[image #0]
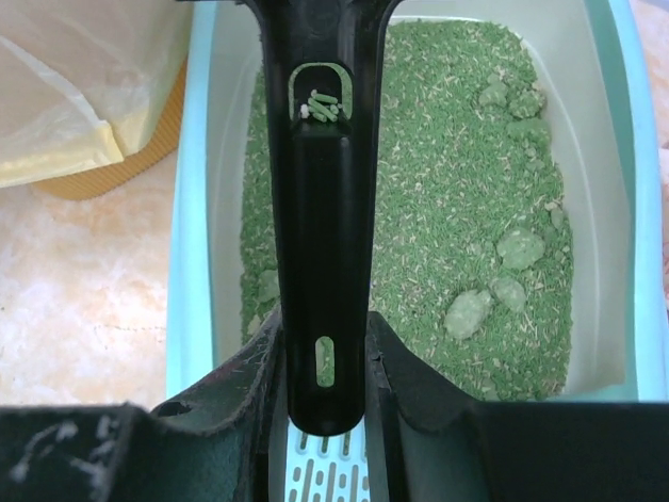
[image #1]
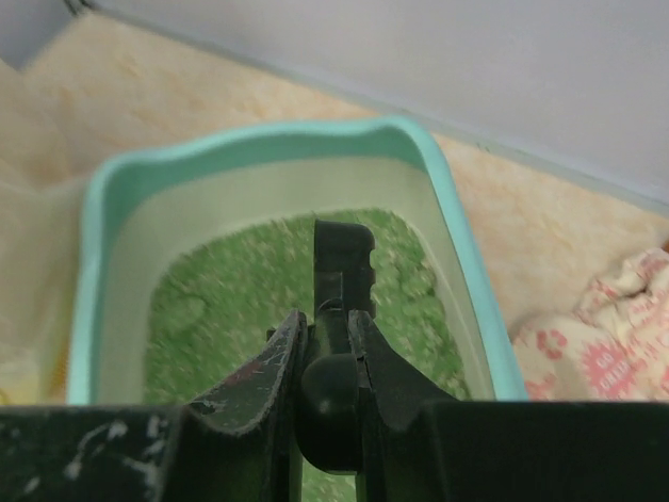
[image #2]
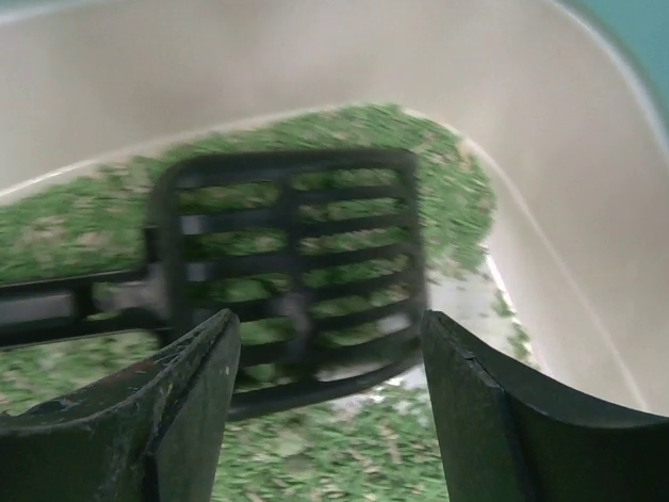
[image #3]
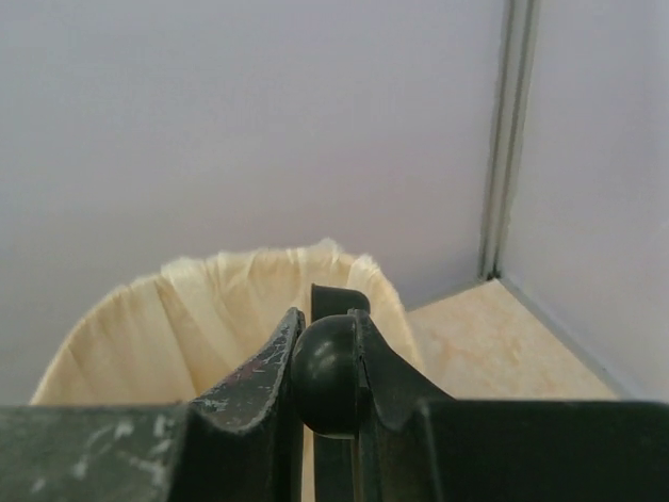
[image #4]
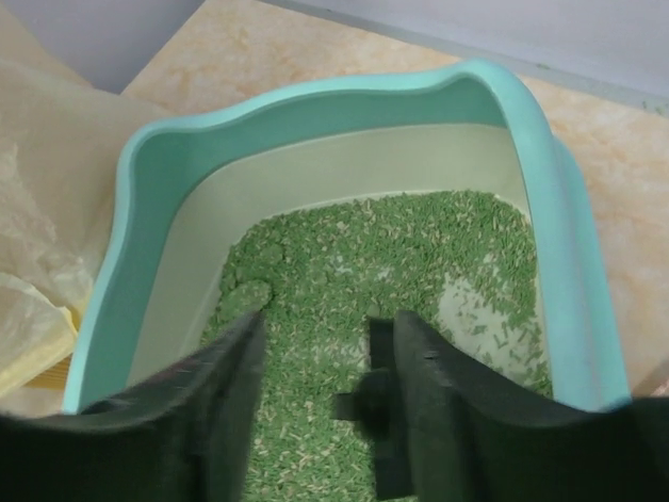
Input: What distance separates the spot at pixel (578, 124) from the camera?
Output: 40.9 cm
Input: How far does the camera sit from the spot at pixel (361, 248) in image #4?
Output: 41.9 cm
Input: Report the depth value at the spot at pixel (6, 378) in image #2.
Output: 17.7 cm
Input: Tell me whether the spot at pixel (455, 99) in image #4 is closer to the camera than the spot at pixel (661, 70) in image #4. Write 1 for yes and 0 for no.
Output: 1
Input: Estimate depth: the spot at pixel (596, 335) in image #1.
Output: 40.1 cm
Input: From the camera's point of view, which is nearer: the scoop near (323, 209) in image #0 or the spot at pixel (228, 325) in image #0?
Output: The scoop near (323, 209) in image #0
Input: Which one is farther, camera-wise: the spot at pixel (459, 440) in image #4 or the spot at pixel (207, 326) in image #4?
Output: The spot at pixel (207, 326) in image #4
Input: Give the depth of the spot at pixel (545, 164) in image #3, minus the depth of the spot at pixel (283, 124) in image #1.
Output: 25.4 cm
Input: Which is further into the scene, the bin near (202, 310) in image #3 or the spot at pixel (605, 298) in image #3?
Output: The spot at pixel (605, 298) in image #3
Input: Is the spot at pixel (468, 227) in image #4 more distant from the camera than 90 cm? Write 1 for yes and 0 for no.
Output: 0
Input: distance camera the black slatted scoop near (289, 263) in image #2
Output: 17.4 cm
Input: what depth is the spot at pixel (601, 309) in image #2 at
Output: 17.7 cm
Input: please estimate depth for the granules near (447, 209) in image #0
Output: 41.1 cm
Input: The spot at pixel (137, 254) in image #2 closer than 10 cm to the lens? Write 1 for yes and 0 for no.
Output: 0
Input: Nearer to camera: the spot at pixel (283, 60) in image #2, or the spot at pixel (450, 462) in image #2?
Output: The spot at pixel (450, 462) in image #2
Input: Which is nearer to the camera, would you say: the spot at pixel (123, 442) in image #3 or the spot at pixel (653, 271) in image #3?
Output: The spot at pixel (123, 442) in image #3
